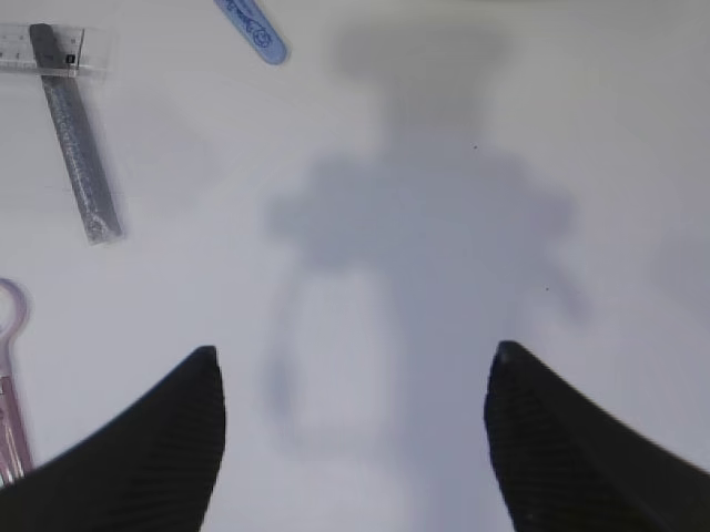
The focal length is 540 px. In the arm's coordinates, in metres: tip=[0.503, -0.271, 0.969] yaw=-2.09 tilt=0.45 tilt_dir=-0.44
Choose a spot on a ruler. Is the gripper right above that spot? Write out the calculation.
Ruler: pixel (16, 44)
Where the gripper would land: (358, 299)
Offset right in the image ≈ -0.195 m
Offset up in the image ≈ 0.148 m
Image right, in the arm's axes = (cos(yaw), sin(yaw)) = (cos(-2.09), sin(-2.09)) = (-0.496, -0.868)
Image up, in the arm's axes = (-sin(yaw), cos(yaw)) = (0.868, -0.496)
Move = offset right * image right + offset up * image up = -0.195 * (-0.496, -0.868) + 0.148 * (0.868, -0.496) = (0.225, 0.096) m
New position = tip + move = (0.503, -0.271) + (0.225, 0.096) = (0.728, -0.175) m
Distance to move = sqrt(0.225^2 + 0.096^2) = 0.245 m
Lined up (within 0.02 m)? 0.245 >= 0.02, so no
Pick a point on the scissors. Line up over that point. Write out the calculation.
Scissors: pixel (16, 462)
Where the gripper would land: (358, 299)
Offset right in the image ≈ -0.186 m
Offset up in the image ≈ -0.086 m
Image right, in the arm's axes = (cos(yaw), sin(yaw)) = (cos(-2.09), sin(-2.09)) = (-0.496, -0.868)
Image up, in the arm's axes = (-sin(yaw), cos(yaw)) = (0.868, -0.496)
Move = offset right * image right + offset up * image up = -0.186 * (-0.496, -0.868) + (-0.086) * (0.868, -0.496) = (0.018, 0.204) m
New position = tip + move = (0.503, -0.271) + (0.018, 0.204) = (0.521, -0.067) m
Distance to move = sqrt(0.018^2 + 0.204^2) = 0.205 m
Lined up to begin with (within 0.02 m)? 0.205 >= 0.02, so no
